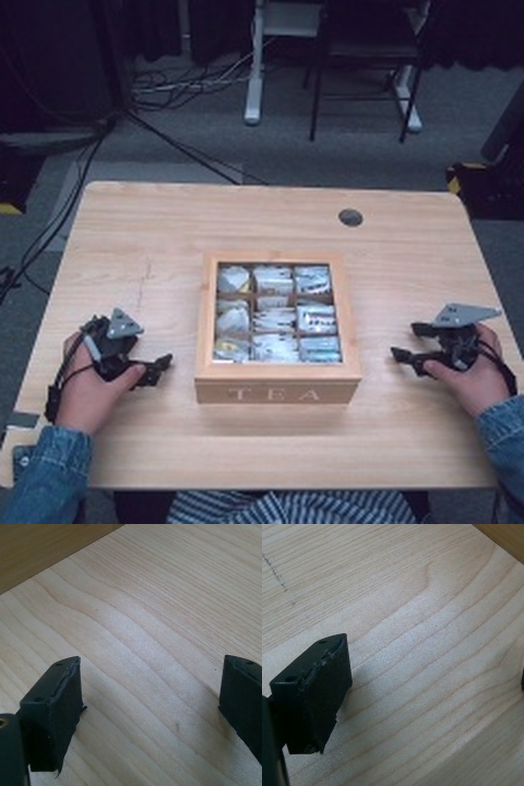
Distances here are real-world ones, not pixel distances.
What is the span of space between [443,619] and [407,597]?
0.022 m

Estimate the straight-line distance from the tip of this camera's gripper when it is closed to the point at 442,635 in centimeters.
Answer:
0.9

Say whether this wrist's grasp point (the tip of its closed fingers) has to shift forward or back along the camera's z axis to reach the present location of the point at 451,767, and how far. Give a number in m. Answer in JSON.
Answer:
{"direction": "back", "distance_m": 0.019}

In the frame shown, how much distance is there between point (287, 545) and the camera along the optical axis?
0.145m

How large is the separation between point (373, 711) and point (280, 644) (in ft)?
0.180

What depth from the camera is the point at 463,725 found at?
0.093 m

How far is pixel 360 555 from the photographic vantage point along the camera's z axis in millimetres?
137

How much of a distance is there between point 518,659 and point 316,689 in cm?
8.5

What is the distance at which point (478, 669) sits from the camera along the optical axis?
10.2cm

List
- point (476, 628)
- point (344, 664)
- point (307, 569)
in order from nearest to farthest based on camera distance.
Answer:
1. point (344, 664)
2. point (476, 628)
3. point (307, 569)

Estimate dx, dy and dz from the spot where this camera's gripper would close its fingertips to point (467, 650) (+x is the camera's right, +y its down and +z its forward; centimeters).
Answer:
(1.7, 0.2, 0.0)

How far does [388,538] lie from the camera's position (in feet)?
0.461

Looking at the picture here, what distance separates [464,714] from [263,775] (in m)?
0.071

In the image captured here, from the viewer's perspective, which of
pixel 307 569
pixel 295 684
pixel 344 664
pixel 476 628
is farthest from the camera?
pixel 307 569

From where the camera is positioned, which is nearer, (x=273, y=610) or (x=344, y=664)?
(x=344, y=664)

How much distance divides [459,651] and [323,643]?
2.28 inches

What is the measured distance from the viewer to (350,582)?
0.423 feet

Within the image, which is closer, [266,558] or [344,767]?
[344,767]

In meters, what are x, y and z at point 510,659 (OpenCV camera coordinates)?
(0.053, 0.002, 0.102)

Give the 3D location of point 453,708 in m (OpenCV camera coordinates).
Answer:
(0.025, 0.022, 0.096)

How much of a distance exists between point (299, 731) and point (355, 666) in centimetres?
4.3

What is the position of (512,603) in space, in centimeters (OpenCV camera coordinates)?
(6.1, -2.7, 11.5)

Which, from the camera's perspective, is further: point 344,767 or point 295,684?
point 344,767

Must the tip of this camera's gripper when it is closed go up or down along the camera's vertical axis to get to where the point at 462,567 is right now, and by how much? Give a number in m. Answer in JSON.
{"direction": "up", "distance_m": 0.044}

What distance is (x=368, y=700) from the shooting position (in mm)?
101

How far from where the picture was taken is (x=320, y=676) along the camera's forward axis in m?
0.073

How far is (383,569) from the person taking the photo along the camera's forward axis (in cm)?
13.1
